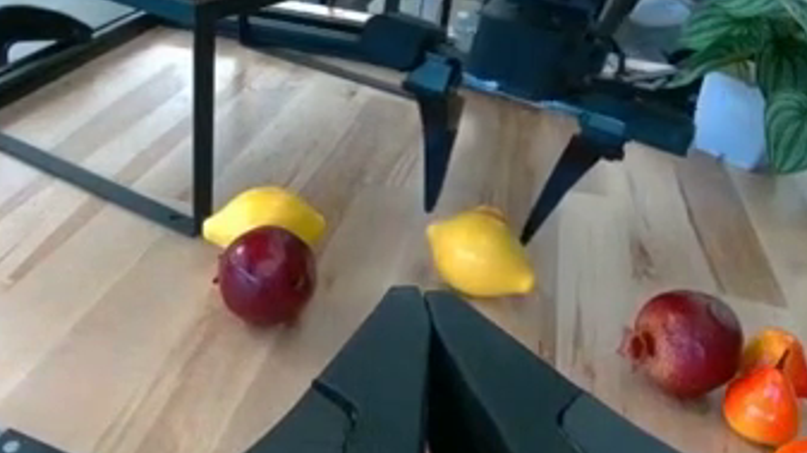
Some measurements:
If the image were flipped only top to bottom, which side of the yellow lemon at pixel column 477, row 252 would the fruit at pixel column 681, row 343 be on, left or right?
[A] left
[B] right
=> B
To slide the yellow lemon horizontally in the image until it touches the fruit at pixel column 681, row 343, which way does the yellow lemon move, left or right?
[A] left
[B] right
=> B
